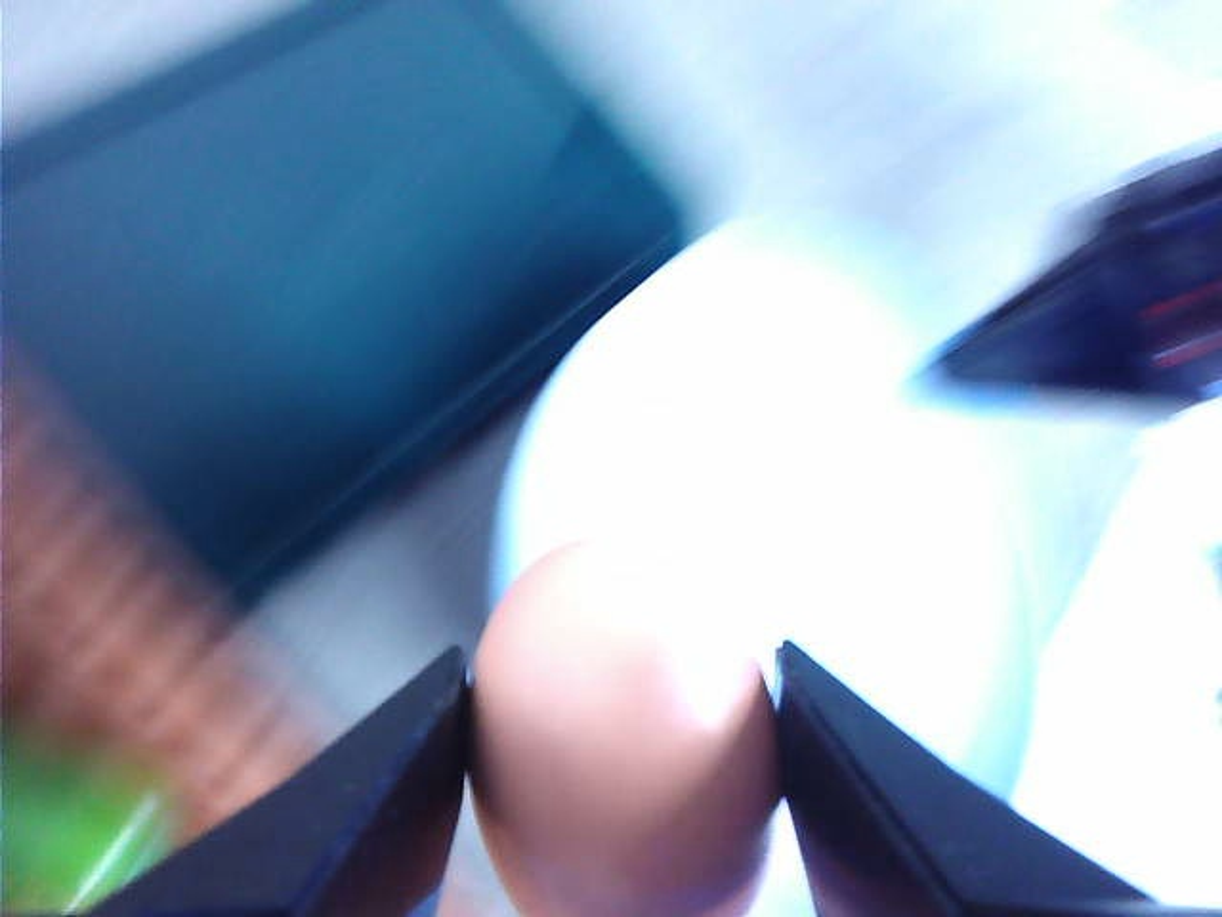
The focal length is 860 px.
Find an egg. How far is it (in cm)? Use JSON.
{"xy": [625, 774], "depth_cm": 10.4}
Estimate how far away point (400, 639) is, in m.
0.273
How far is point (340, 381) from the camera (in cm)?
28.5
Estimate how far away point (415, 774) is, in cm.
9.4
